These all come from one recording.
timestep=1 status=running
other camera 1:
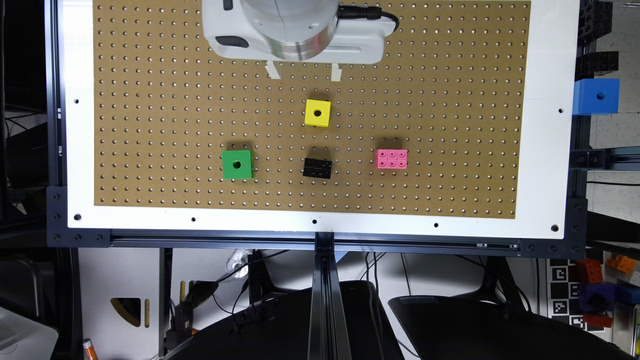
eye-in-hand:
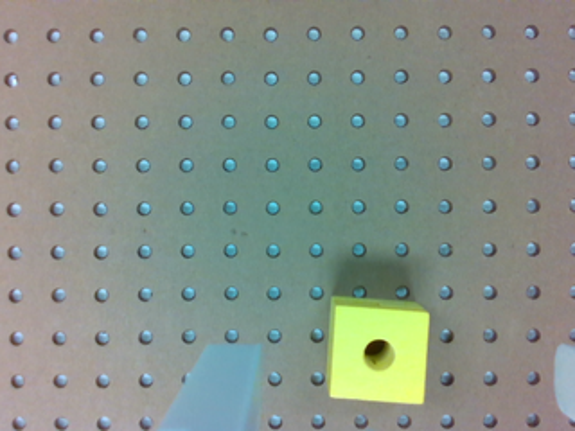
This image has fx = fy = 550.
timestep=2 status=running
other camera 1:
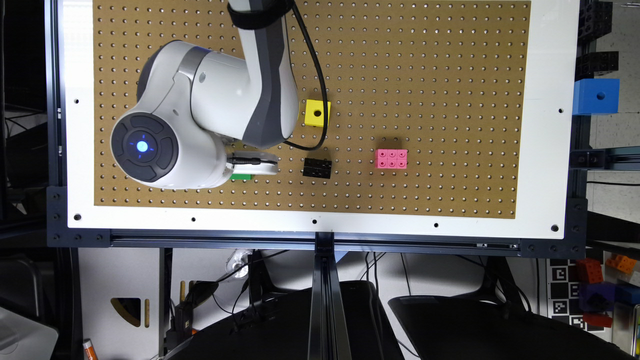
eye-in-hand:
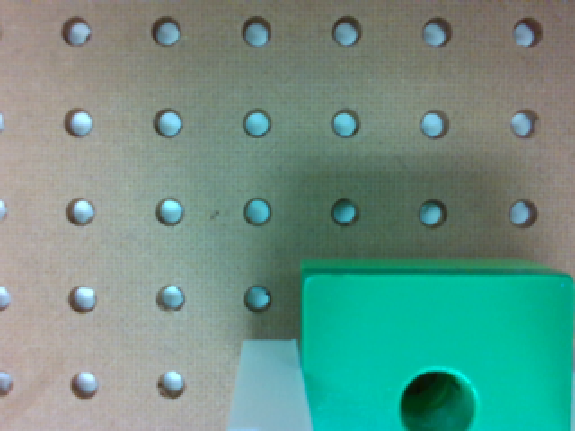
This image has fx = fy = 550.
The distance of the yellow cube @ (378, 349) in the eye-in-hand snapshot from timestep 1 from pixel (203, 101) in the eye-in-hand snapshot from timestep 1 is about 17.6 centimeters.
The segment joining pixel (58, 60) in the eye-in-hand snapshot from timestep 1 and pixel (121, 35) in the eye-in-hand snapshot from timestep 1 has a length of 3.9 centimeters.
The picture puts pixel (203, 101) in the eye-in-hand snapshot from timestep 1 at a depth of 32.3 centimeters.
